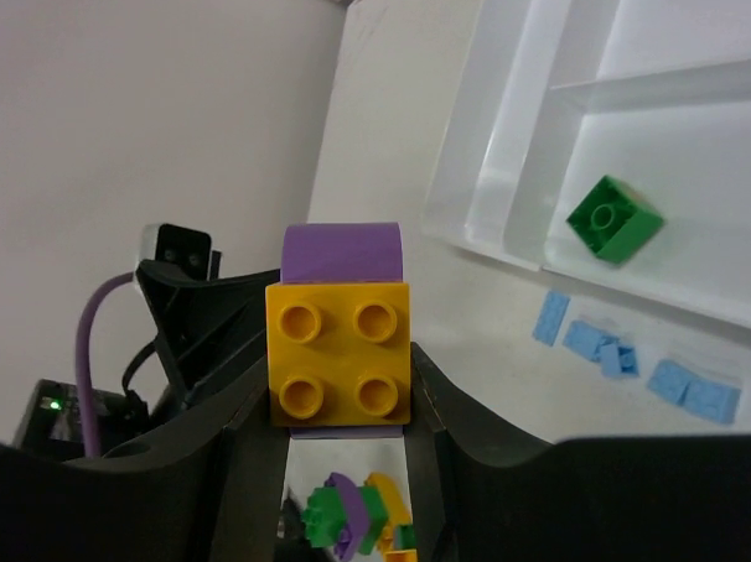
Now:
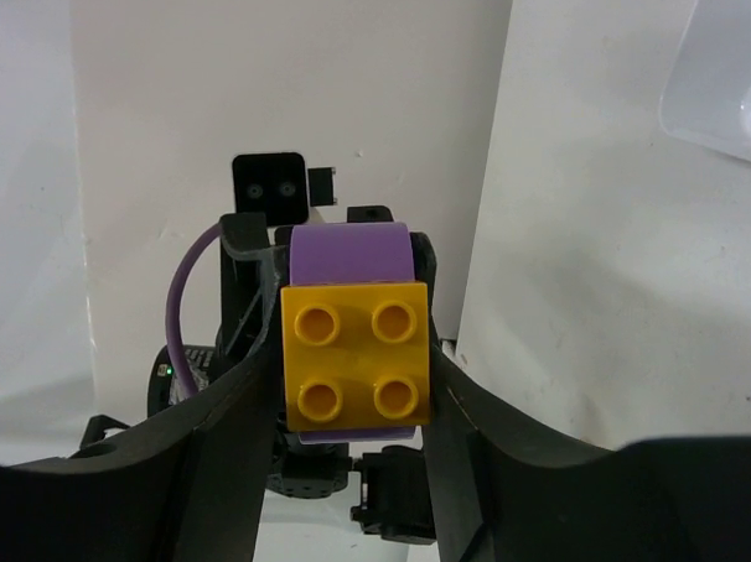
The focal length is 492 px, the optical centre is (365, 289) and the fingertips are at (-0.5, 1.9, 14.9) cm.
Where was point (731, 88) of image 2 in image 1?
[459, 215]
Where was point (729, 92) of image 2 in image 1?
[458, 217]
